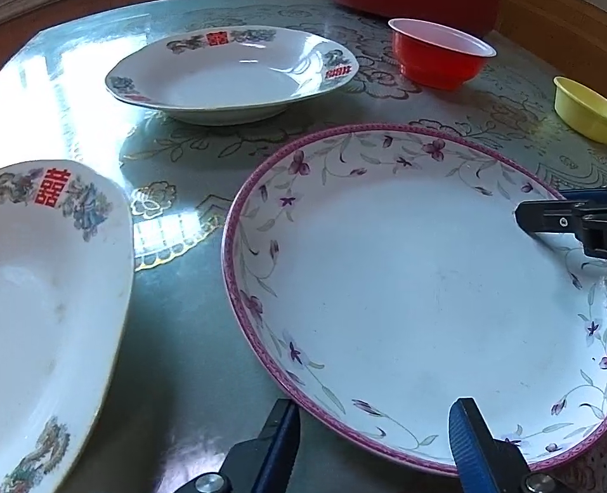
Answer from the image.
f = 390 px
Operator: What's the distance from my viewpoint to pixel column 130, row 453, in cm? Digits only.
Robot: 12.4
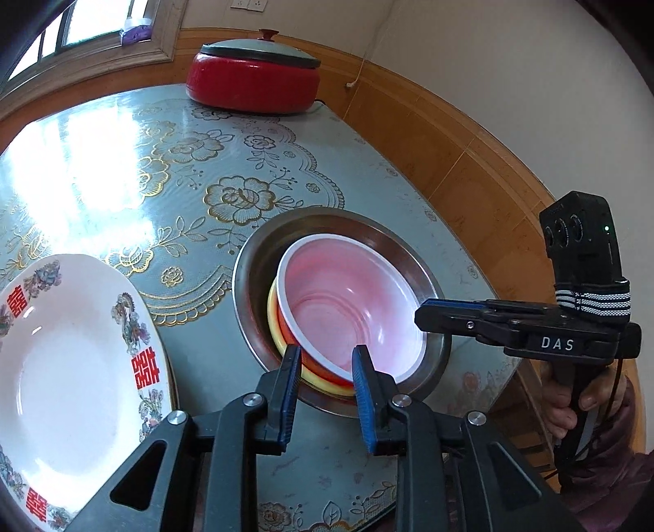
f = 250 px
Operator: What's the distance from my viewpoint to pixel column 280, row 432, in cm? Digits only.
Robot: 7.0
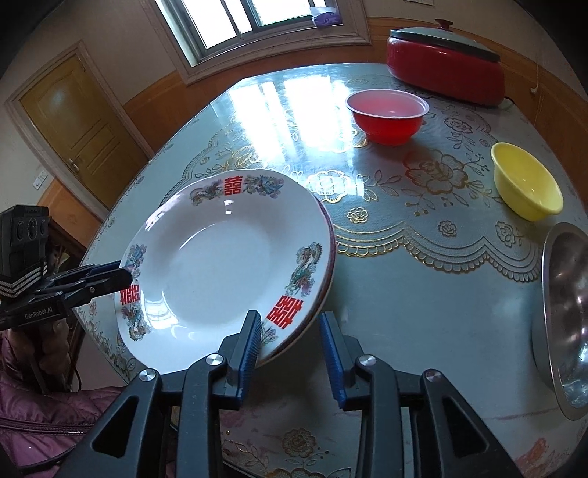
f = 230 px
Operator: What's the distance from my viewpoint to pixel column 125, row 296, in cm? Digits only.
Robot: 16.9
